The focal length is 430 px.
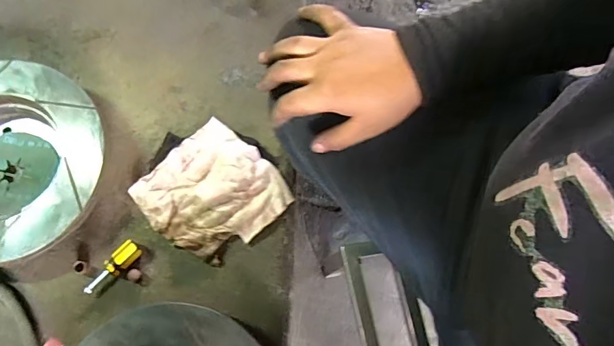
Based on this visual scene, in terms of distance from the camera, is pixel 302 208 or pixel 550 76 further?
pixel 302 208

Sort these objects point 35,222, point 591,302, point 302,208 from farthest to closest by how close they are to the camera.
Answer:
1. point 302,208
2. point 35,222
3. point 591,302

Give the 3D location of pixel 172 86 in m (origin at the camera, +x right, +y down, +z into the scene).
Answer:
(-0.186, -0.119, 0.583)

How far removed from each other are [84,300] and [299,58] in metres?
0.380

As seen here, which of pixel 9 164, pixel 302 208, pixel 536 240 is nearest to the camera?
pixel 536 240

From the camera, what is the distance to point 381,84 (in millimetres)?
342

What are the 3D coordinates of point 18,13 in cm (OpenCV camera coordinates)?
(-41.5, -22.9, 59.5)

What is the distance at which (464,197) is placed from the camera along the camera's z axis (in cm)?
40.0

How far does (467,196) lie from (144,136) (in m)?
0.403

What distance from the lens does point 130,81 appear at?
0.578 meters

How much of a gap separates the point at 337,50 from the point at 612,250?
0.232 m

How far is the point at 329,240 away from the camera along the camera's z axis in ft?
2.594

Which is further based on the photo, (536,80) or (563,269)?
(536,80)

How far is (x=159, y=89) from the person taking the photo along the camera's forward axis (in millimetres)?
580

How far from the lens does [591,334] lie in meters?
0.202

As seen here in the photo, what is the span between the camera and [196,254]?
20.04 inches

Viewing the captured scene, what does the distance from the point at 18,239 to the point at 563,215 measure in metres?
0.513

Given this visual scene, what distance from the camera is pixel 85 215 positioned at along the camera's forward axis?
0.487 m

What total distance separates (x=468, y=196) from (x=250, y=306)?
28.0 cm

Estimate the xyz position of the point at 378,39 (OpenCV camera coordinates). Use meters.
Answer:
(0.057, -0.108, 0.356)

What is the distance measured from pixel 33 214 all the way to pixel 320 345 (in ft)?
1.607

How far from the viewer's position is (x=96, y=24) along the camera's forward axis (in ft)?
1.977

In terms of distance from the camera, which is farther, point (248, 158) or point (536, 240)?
point (248, 158)
